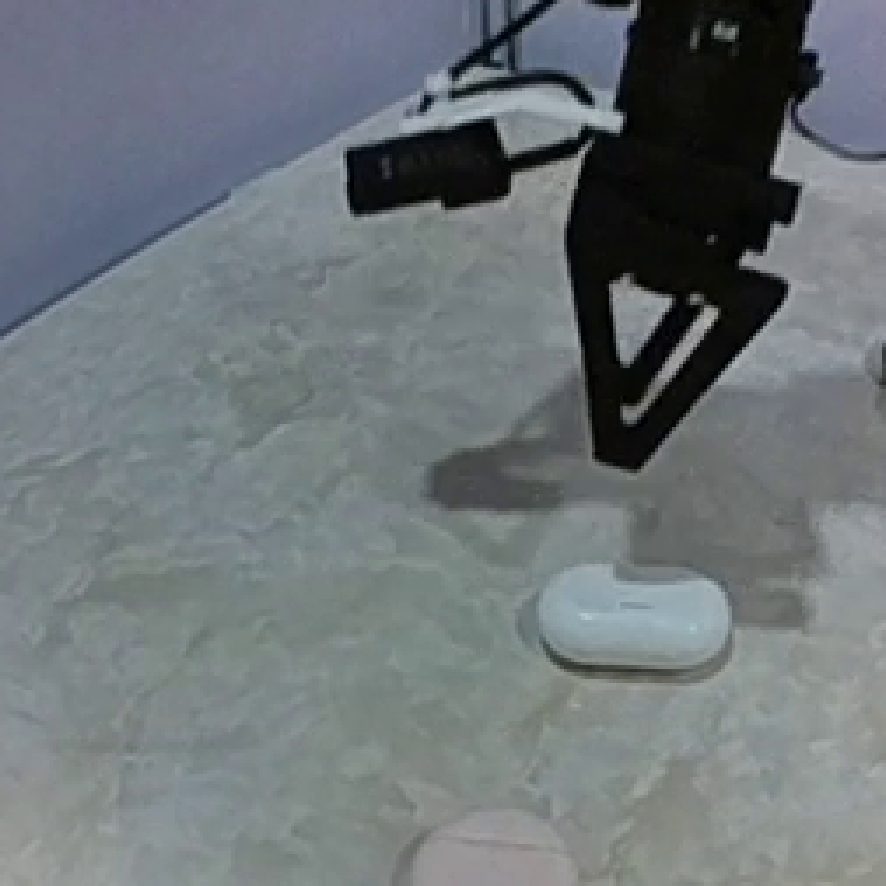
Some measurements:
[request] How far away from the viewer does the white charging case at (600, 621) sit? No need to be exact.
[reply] 16 inches
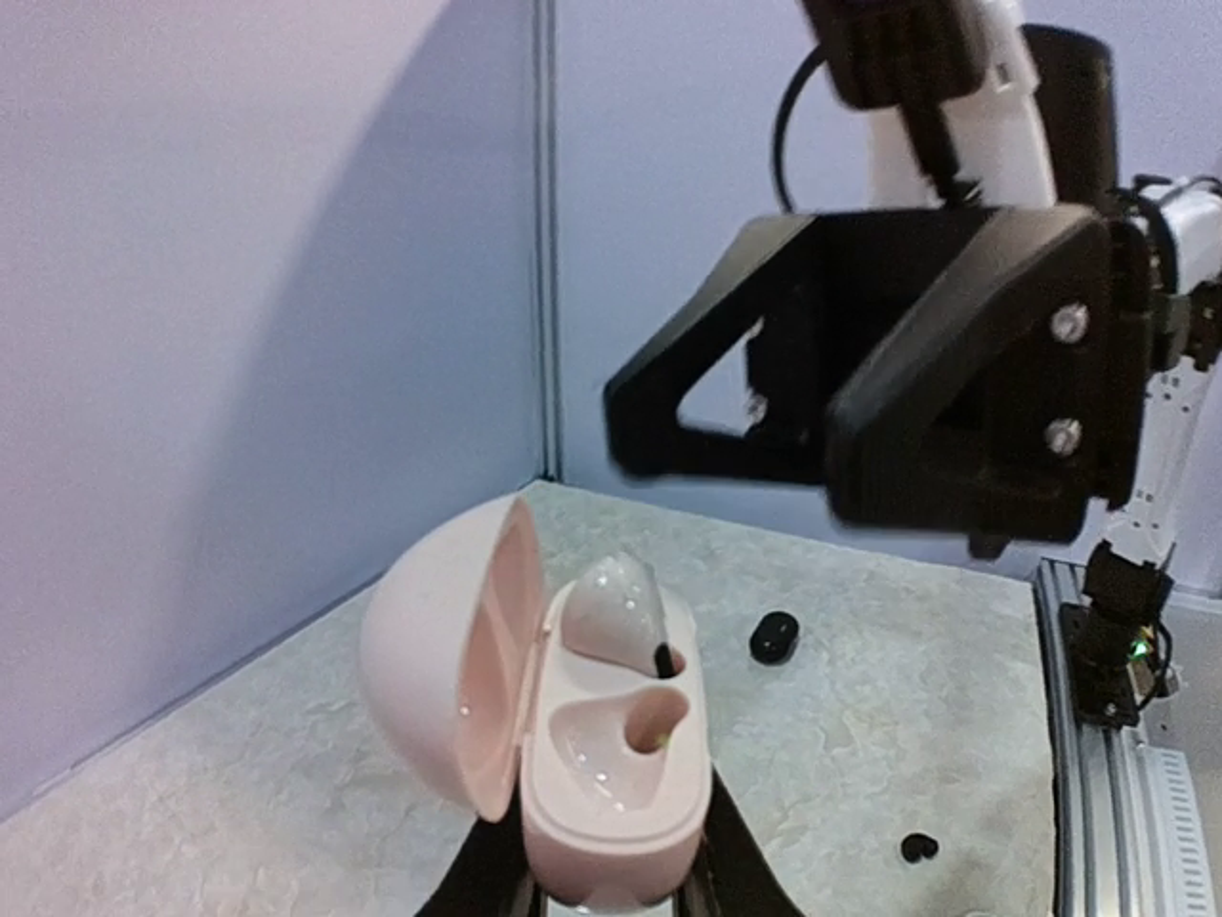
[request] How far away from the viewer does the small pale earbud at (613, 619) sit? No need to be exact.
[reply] 3 inches
